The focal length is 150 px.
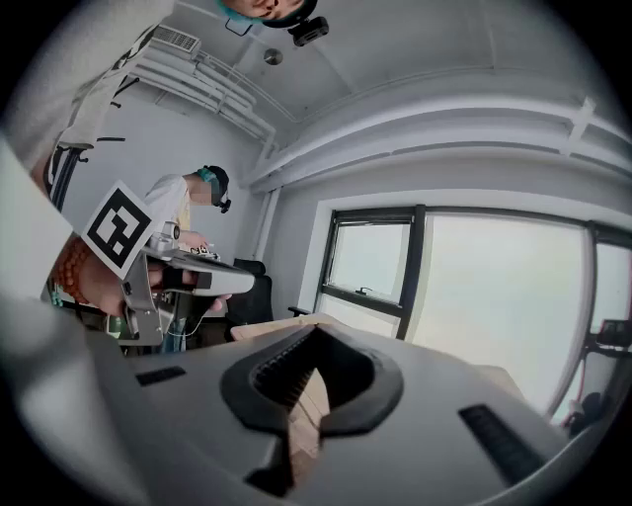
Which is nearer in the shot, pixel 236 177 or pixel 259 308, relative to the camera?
pixel 259 308

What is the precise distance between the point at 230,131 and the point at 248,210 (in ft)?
4.152

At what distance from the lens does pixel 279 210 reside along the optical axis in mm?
1966

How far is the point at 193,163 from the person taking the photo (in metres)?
1.429

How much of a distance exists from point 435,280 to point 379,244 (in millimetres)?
595

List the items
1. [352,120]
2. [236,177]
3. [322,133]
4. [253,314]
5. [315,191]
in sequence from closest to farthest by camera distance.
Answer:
[352,120]
[322,133]
[253,314]
[315,191]
[236,177]

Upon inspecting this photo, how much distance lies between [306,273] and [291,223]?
637mm

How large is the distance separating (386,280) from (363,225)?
1.943ft

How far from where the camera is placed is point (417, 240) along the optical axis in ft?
3.508

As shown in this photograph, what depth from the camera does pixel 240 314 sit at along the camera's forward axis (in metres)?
1.153

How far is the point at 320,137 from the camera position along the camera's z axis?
2.956ft

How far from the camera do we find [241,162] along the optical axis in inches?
74.57

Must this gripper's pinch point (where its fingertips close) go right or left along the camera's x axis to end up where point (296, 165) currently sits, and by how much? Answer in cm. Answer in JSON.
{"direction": "left", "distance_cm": 17.9}

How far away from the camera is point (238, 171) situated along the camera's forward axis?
1.884m

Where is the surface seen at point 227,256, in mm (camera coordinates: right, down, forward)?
(-1196, 97, 1853)

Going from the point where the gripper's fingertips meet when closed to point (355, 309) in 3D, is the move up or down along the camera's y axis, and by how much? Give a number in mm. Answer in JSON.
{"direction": "down", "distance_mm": 532}

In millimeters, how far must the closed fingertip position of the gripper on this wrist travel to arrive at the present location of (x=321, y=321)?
1063

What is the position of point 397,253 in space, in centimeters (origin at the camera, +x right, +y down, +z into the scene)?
(74.0, 3.7, 124.9)

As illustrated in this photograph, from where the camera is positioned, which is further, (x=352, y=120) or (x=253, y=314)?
(x=253, y=314)

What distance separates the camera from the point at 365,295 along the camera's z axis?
4.459 feet

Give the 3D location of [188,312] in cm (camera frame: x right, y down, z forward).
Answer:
(-15.7, 7.8, 14.2)

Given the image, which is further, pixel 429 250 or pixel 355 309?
pixel 355 309

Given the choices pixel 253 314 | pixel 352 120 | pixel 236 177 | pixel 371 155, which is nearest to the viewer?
pixel 352 120

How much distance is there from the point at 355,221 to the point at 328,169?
59.9 cm

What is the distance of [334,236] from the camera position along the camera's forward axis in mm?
1667

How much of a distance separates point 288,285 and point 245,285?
1.443 meters

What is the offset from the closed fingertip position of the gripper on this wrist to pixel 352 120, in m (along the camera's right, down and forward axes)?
(0.230, -0.844, 0.622)
